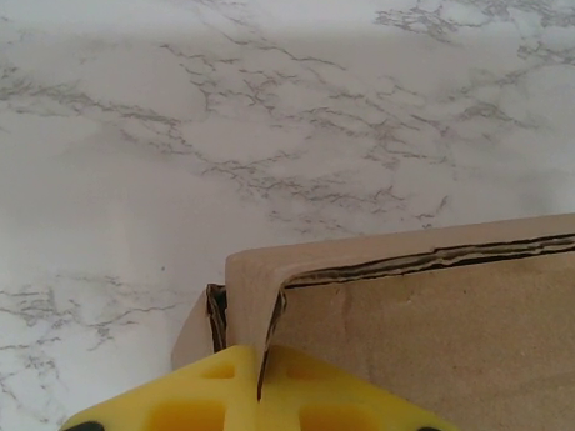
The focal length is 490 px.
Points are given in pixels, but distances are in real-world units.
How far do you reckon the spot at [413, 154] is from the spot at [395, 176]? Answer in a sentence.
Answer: A straight line from the spot at [413, 154] to the spot at [395, 176] would be 0.022 m long.
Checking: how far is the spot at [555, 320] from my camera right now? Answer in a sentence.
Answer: The range from the camera to the spot at [555, 320] is 0.185 m.
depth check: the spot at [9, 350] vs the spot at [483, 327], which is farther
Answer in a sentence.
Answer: Ranking the spot at [9, 350] and the spot at [483, 327] by depth, the farther comes out as the spot at [9, 350].
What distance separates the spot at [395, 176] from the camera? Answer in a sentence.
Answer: Seen from the camera, the spot at [395, 176] lies at a depth of 0.324 m.
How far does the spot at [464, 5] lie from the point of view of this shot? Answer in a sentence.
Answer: The camera's distance to the spot at [464, 5] comes out to 0.383 m.
